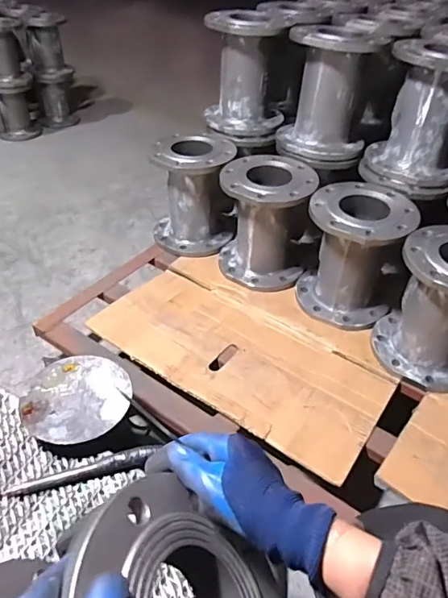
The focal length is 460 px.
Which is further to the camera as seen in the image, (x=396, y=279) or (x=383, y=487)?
(x=396, y=279)

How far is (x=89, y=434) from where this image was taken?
26.50 inches

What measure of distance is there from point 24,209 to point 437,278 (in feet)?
4.376

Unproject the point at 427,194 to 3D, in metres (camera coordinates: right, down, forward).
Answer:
(0.444, -0.228, 1.007)

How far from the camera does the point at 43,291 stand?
4.185 ft

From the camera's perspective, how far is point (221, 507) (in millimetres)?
353

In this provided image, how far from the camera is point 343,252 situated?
94.3cm

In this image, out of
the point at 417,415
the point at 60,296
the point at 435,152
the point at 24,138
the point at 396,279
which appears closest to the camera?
the point at 417,415

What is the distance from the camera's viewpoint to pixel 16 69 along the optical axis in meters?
1.866

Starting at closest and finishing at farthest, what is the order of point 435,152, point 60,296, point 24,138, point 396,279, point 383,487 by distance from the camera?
point 383,487 → point 435,152 → point 396,279 → point 60,296 → point 24,138

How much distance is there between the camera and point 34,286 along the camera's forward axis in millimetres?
1286

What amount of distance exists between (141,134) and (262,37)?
136.8cm

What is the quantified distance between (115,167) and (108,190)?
345mm

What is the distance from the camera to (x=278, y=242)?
3.520 ft

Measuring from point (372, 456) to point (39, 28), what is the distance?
79.02 inches

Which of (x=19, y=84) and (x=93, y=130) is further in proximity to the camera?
(x=93, y=130)

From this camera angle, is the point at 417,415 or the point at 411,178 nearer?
the point at 417,415

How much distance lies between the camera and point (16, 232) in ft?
4.820

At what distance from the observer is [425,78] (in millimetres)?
909

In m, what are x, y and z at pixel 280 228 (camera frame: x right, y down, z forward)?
(0.126, -0.159, 1.044)

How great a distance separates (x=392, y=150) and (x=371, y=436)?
25.01 inches

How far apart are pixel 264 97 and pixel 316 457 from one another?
2.859ft

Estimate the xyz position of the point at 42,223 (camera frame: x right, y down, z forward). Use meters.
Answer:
(-0.600, -0.249, 1.526)
